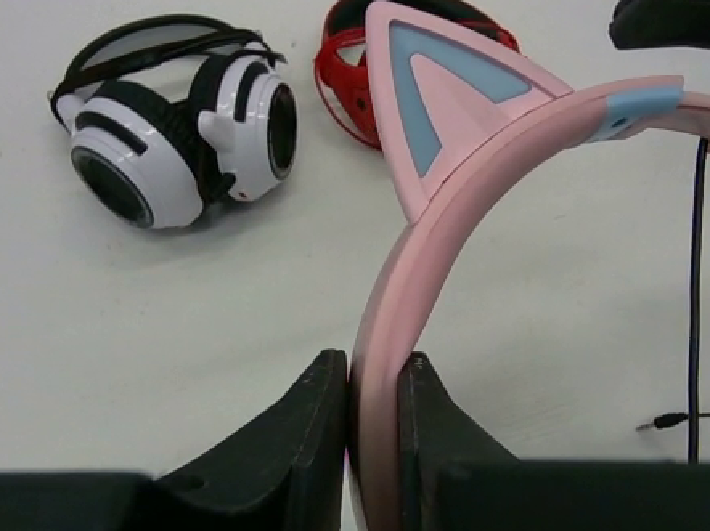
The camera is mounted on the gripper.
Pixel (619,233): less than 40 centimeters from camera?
No.

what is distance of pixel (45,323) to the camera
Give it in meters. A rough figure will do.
0.41 meters.

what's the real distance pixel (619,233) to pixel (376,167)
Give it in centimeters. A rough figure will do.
20 centimeters.

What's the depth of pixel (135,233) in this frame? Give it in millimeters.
452 millimeters.

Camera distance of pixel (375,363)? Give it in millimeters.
123 millimeters.

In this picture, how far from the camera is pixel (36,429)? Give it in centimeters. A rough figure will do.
38 centimeters.

